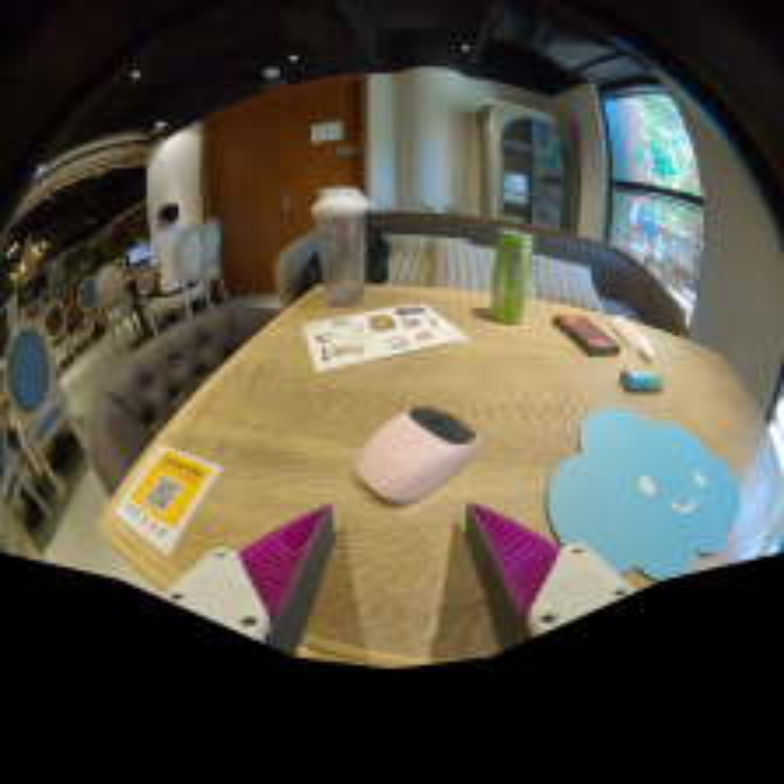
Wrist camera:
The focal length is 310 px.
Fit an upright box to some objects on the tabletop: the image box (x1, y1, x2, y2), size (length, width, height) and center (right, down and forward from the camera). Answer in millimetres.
pink computer mouse: [357, 406, 480, 504], [92, 56, 34], [21, 49, 235] mm

